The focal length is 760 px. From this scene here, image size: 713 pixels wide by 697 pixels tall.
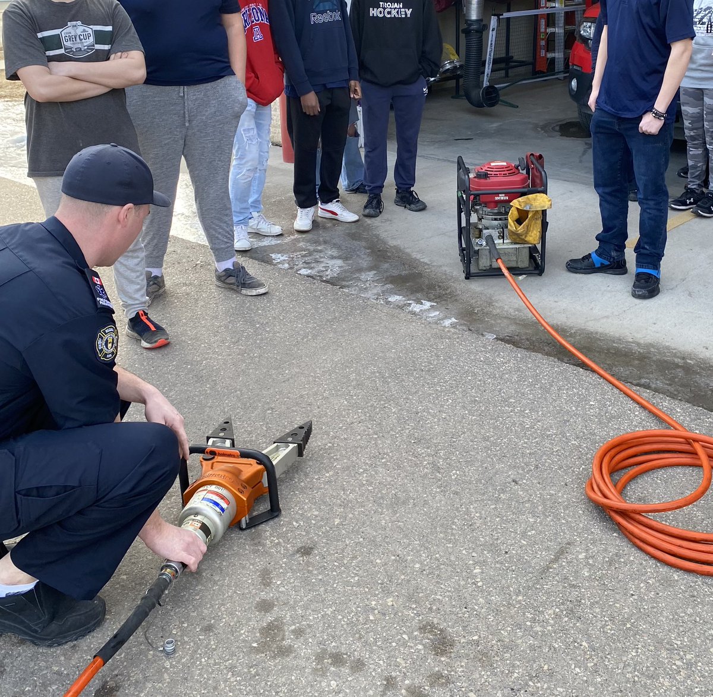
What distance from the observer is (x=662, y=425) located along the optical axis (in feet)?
9.82

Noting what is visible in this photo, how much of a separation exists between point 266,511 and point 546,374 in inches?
58.7

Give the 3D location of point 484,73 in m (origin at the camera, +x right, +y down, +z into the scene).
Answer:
(1.45, -3.11, 8.63)

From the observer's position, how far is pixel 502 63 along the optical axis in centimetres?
1059

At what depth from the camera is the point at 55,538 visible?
1.97 metres

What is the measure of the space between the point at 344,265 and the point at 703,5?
9.11 feet

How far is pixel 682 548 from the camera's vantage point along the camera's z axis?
2.30 metres

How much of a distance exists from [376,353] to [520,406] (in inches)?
31.4

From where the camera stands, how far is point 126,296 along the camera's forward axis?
3803 millimetres

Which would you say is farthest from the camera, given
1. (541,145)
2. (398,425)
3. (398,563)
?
(541,145)

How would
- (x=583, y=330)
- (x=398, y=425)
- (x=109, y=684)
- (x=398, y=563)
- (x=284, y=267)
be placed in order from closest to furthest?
1. (x=109, y=684)
2. (x=398, y=563)
3. (x=398, y=425)
4. (x=583, y=330)
5. (x=284, y=267)

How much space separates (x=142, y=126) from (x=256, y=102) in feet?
3.96

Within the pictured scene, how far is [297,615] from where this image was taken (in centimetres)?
217

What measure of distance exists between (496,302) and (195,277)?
1.83m

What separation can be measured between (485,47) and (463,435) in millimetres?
9534

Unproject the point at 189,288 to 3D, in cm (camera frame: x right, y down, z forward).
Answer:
(-99, -36, 452)

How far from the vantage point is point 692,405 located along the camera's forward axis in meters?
3.12

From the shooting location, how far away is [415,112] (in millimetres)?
5488

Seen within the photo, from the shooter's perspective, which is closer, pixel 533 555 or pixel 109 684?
pixel 109 684

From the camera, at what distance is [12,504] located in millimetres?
1871

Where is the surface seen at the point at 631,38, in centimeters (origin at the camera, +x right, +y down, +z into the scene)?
(134, -150, 369)

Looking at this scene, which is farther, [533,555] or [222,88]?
[222,88]

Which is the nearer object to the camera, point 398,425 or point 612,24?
point 398,425
